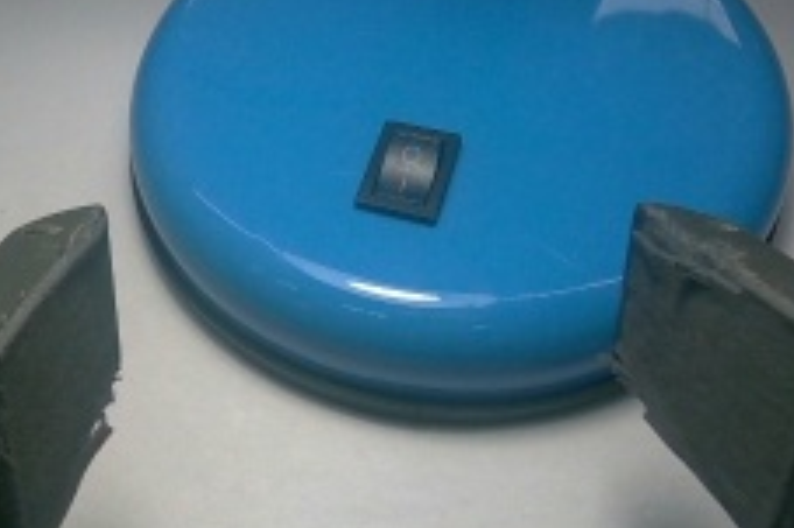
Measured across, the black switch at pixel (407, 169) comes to 0.6 in.
